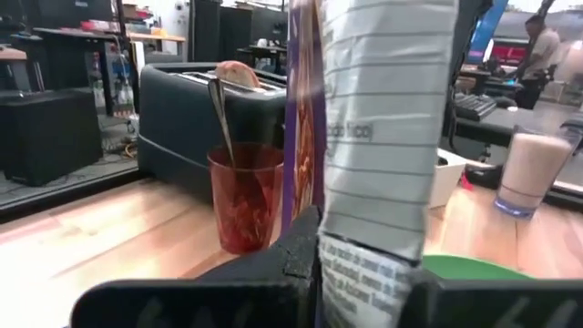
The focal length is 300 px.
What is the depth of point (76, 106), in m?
2.263
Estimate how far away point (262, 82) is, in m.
0.557
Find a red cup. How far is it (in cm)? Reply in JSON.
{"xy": [246, 185], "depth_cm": 30.4}
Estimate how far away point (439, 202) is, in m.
0.505
